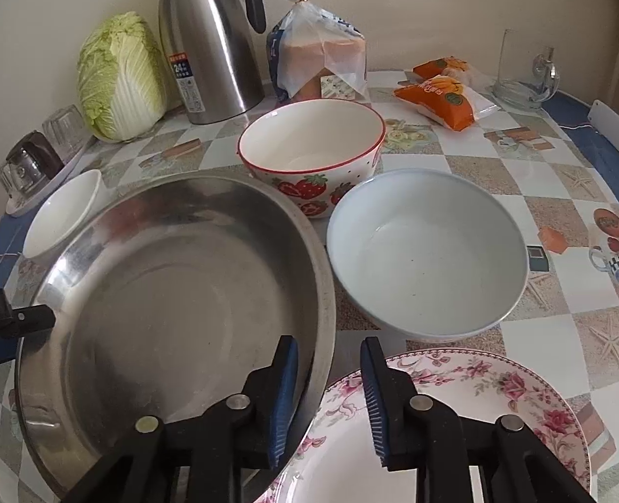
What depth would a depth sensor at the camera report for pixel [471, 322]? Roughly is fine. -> 138 mm.
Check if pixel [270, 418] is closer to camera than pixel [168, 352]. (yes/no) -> Yes.
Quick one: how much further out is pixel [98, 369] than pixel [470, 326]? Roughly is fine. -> 25 mm.
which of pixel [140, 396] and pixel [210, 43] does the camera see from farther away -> Pixel [210, 43].
